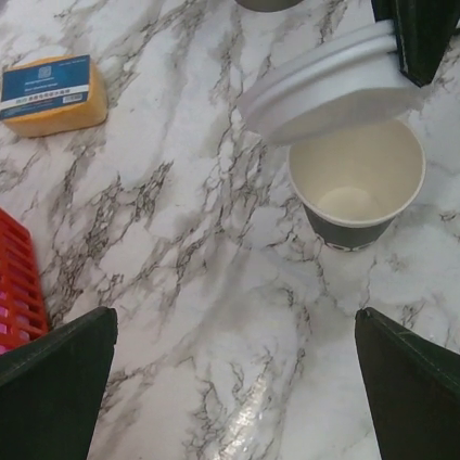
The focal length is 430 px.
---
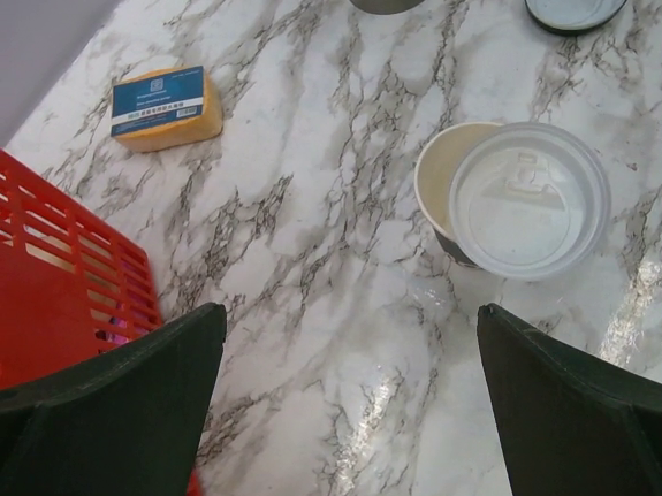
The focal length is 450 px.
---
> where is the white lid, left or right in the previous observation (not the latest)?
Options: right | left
right
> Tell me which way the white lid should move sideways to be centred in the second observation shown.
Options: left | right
left
